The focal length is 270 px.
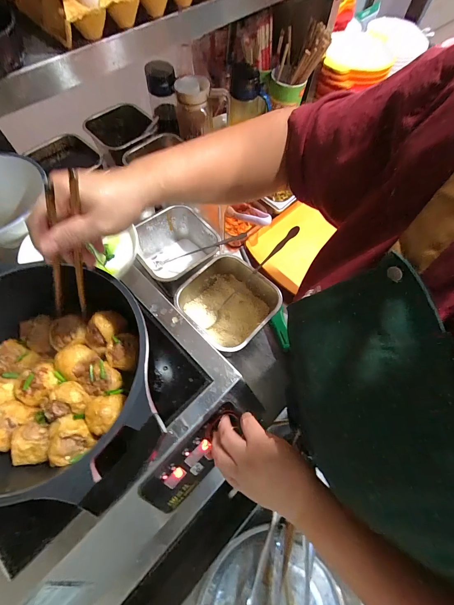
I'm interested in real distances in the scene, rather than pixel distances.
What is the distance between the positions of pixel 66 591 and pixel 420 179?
0.55 meters

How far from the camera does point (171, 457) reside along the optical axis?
1.141 ft

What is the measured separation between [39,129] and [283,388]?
0.93 metres

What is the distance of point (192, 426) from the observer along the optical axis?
0.36m

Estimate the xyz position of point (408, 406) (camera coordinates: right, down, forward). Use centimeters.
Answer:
(13.5, 7.8, 19.9)

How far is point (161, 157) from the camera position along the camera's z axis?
0.29 metres

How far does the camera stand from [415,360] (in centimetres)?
20.5

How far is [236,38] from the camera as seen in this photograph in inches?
27.06

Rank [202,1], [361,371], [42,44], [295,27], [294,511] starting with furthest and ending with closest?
[295,27] > [202,1] > [42,44] > [294,511] > [361,371]

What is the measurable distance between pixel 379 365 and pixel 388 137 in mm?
191

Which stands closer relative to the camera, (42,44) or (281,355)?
(42,44)

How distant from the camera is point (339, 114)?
0.869ft

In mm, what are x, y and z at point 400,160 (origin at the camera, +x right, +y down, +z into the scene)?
(138, -113, 212)

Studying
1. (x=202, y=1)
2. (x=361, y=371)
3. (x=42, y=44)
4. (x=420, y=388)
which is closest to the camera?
(x=420, y=388)

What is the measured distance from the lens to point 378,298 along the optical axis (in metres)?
0.23

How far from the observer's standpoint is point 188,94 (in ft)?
1.86

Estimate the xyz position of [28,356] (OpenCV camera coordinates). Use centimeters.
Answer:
(-26.9, 7.4, 36.2)

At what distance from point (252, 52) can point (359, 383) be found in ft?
2.83

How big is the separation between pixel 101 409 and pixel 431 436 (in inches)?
12.60

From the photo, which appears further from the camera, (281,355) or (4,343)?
(281,355)

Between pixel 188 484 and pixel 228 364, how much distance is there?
0.565ft

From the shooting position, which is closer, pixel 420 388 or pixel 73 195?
pixel 420 388

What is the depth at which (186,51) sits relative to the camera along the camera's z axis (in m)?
0.63
